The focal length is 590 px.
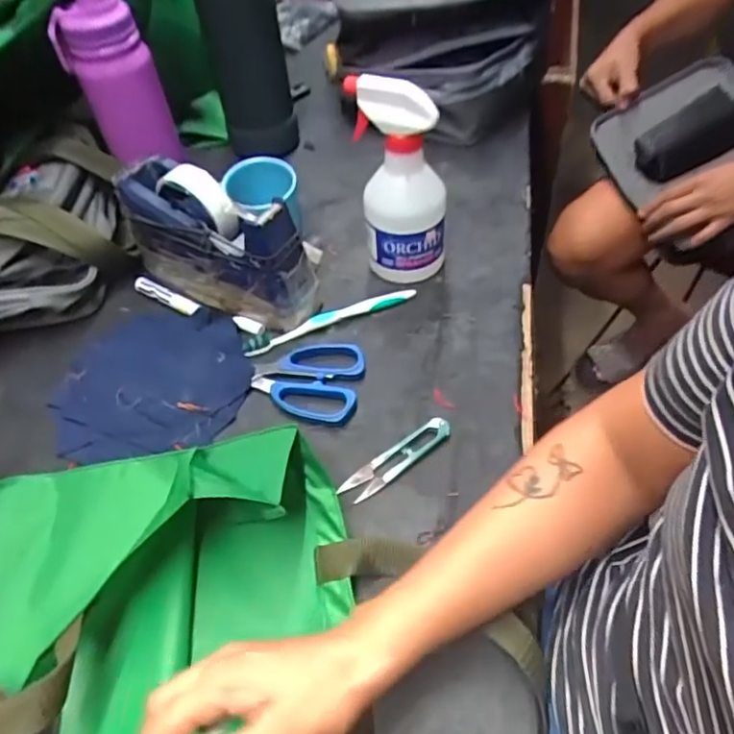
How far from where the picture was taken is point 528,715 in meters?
0.36

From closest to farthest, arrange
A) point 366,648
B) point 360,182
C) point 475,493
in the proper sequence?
point 366,648 < point 475,493 < point 360,182

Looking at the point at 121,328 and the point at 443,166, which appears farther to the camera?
the point at 443,166

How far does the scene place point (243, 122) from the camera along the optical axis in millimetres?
1019

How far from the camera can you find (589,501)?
0.35 metres

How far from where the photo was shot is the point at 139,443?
1.642 feet

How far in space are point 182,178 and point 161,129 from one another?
0.579 feet

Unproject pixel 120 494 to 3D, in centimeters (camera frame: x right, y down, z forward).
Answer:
(-19.2, 9.9, 46.3)

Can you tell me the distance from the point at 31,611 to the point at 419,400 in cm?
33.0

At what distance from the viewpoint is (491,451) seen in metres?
0.48

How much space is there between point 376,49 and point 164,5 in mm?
270

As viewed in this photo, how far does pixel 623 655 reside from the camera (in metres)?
0.33

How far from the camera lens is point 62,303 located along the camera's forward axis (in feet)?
1.88

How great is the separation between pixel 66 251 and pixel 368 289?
0.30 meters

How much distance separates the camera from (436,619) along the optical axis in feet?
1.05

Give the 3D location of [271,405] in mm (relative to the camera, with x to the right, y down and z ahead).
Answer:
(-84, 34, 523)

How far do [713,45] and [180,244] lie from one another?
1.05m

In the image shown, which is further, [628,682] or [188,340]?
[188,340]

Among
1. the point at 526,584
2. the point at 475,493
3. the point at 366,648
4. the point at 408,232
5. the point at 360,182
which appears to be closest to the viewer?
the point at 366,648

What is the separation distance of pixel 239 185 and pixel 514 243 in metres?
0.30

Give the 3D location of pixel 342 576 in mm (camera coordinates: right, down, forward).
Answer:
(-17, 144, 408)

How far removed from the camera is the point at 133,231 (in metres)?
0.62

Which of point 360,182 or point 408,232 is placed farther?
point 360,182
